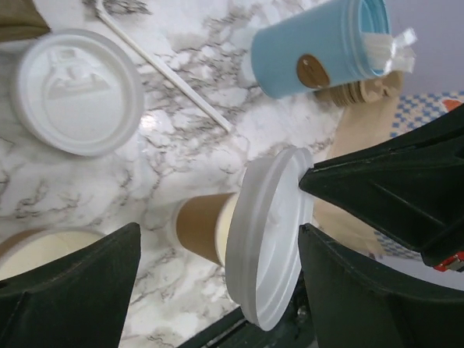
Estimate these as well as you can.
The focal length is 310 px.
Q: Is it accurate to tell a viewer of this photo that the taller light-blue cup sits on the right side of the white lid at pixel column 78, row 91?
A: yes
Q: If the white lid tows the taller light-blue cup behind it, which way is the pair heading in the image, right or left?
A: left
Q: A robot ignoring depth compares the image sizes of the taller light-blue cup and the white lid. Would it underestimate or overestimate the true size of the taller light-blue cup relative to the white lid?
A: underestimate
